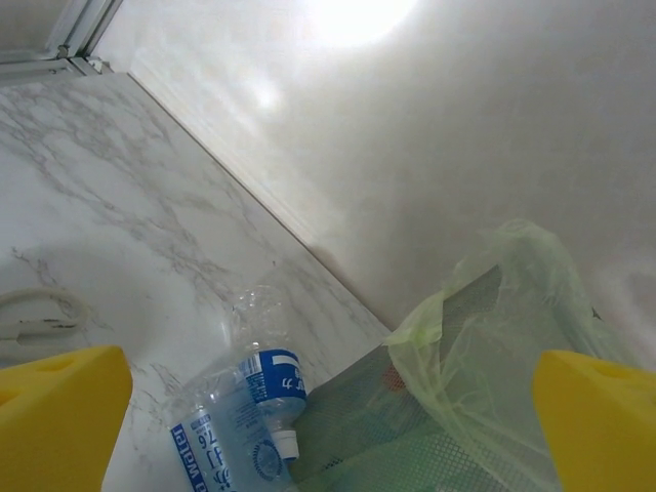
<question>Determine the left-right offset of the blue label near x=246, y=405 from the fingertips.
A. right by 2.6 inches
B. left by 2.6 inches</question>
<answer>B</answer>
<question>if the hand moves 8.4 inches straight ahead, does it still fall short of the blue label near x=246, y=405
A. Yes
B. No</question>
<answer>B</answer>
